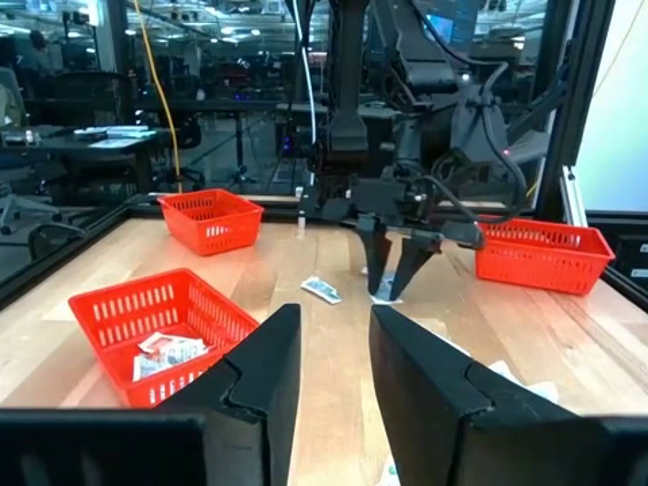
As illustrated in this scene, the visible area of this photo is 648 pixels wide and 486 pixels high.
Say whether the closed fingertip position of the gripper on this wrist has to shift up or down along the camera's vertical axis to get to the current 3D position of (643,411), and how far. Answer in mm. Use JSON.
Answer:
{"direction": "down", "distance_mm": 110}

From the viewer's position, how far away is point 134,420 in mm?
33

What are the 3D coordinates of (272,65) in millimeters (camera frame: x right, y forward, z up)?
(-403, 3339, 1360)

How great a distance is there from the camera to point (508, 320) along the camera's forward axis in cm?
47.6

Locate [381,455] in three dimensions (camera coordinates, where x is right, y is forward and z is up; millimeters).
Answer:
(39, 296, -144)

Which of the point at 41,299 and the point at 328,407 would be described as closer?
the point at 328,407

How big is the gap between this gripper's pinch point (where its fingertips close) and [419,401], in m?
0.038

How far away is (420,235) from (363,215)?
75 millimetres

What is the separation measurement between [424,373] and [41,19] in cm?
437.4

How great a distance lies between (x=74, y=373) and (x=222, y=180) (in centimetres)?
318.7

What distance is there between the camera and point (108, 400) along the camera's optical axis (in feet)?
1.099

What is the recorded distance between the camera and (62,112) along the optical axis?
10.502 ft

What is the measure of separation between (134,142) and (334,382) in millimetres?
1881

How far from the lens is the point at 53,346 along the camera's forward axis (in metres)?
0.395

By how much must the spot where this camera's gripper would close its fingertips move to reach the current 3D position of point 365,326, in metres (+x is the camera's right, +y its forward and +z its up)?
(0.038, 0.345, -0.066)

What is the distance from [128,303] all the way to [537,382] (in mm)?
370

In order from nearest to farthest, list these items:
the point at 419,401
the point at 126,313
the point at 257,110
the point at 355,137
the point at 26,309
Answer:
the point at 419,401, the point at 126,313, the point at 26,309, the point at 355,137, the point at 257,110

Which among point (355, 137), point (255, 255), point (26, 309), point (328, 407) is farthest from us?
point (355, 137)

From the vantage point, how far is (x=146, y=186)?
2.192 metres

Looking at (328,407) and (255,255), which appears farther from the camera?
(255,255)

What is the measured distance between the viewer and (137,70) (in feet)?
11.178

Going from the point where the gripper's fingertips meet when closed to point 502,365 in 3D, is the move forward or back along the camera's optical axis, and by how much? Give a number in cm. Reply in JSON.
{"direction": "forward", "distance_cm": 28.6}

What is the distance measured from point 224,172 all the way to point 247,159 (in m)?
0.207

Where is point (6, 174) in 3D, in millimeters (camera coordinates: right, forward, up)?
(-1895, 2478, 407)

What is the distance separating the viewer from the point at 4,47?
10.783 ft

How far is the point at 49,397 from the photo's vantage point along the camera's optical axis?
1.095ft
